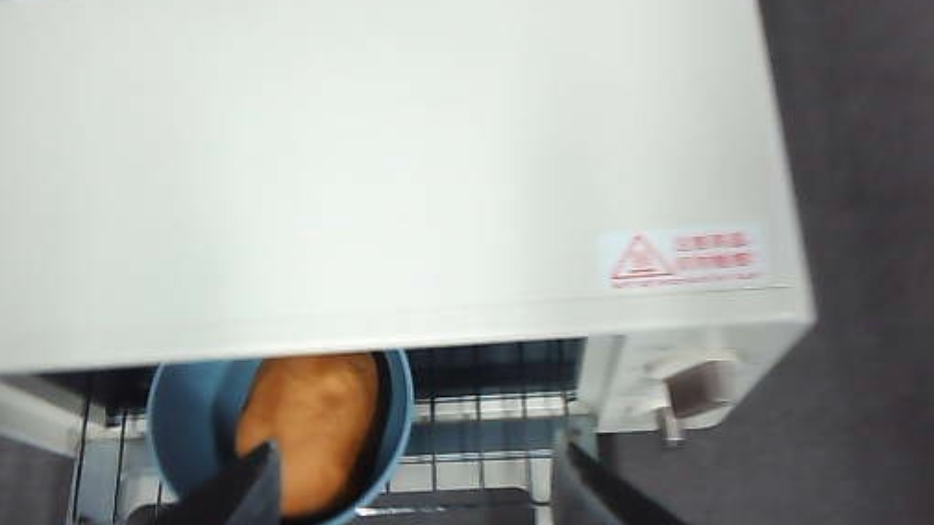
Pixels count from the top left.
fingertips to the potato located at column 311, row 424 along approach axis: 20.2 cm.
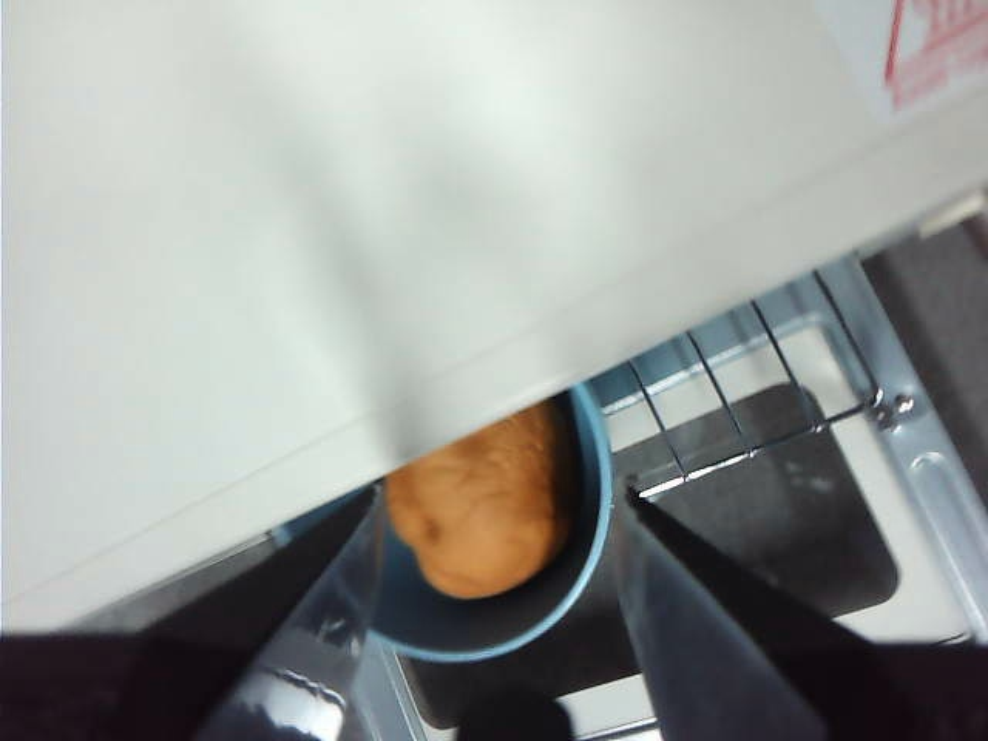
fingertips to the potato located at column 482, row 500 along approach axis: 7.0 cm.
